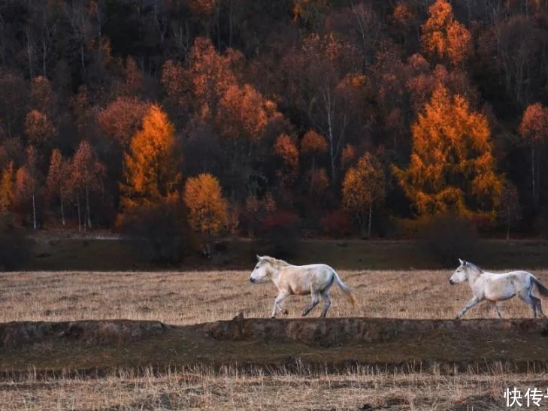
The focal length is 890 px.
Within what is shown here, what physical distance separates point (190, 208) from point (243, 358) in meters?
54.2

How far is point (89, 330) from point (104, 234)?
60728mm

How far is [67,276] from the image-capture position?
47736 millimetres

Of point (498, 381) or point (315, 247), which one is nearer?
point (498, 381)

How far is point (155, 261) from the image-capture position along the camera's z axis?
225ft

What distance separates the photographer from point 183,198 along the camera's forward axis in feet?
252

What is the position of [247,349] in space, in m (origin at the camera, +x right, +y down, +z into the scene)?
(-0.57, 3.12, 19.28)

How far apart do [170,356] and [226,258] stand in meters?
50.2

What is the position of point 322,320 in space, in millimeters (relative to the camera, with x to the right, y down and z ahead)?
(1108, 2608, 20177)

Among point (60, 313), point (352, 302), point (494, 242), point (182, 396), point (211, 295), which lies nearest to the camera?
point (182, 396)

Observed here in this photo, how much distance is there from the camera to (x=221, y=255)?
6974 centimetres

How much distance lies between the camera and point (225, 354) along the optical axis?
62.4 feet

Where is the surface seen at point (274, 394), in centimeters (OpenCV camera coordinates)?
(0, 314, 1477)

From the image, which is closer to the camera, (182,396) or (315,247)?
(182,396)

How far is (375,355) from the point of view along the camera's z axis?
18.7 meters

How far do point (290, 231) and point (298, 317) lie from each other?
155 ft

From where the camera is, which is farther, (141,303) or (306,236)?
(306,236)

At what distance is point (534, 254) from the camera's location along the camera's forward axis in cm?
6508

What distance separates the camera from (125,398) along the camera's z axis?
1452 centimetres

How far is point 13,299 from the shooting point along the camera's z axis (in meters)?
33.9

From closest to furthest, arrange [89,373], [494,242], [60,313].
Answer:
[89,373] < [60,313] < [494,242]

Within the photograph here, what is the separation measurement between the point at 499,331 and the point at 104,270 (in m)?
47.9

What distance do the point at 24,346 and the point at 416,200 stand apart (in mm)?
61587
